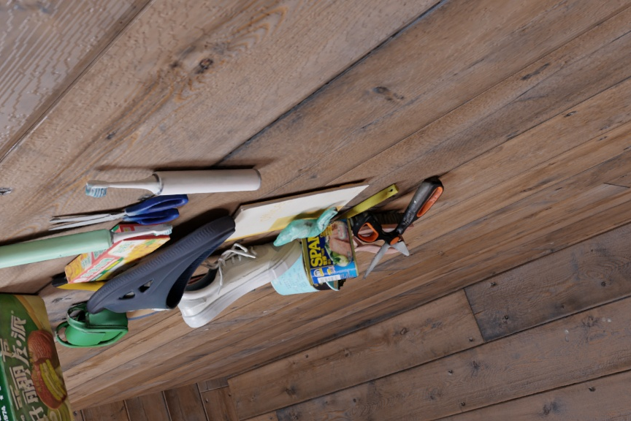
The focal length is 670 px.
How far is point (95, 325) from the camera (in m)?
1.208
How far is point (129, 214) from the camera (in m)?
0.814
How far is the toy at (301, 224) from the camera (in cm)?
105.5
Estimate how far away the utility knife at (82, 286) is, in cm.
104.9
